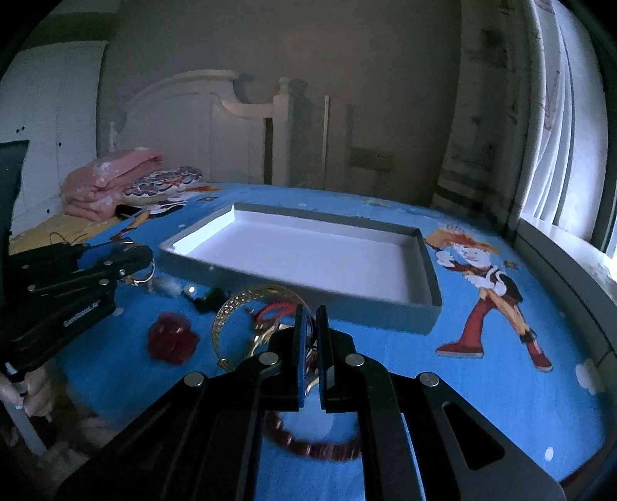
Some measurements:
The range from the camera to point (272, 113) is 90.6 cm.
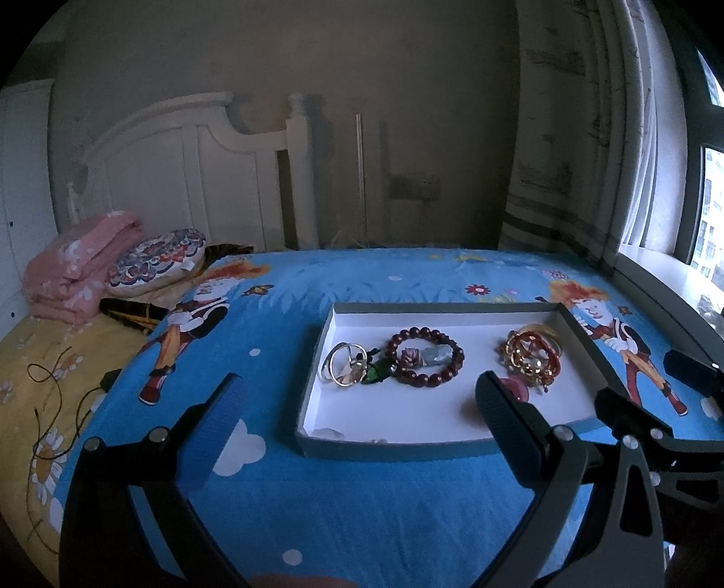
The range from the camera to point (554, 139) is 51.6 cm.
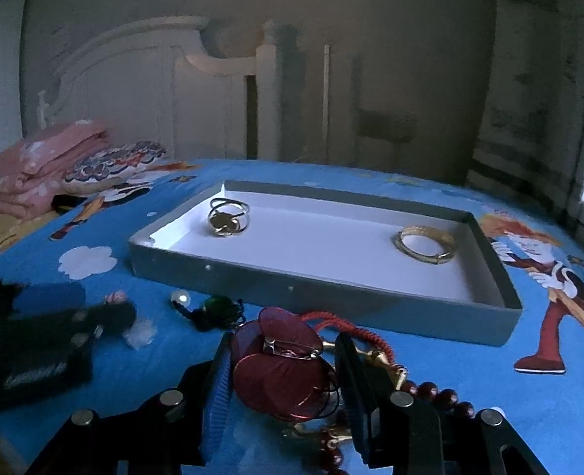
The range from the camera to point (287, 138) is 103.4 cm.
